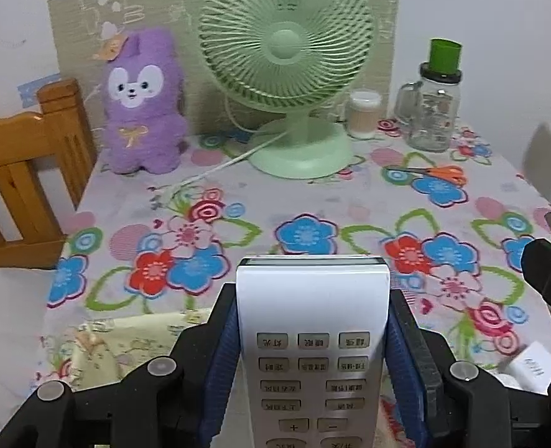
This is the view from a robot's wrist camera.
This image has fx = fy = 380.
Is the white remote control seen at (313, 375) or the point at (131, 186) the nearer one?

The white remote control seen at (313, 375)

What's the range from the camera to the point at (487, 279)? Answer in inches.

15.3 in

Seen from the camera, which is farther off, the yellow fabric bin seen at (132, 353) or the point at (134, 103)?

The point at (134, 103)

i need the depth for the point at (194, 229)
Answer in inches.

18.6 in

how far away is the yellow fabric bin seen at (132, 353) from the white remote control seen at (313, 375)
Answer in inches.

8.4 in

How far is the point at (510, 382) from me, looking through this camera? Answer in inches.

10.8 in

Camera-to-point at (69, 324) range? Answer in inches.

14.3 in

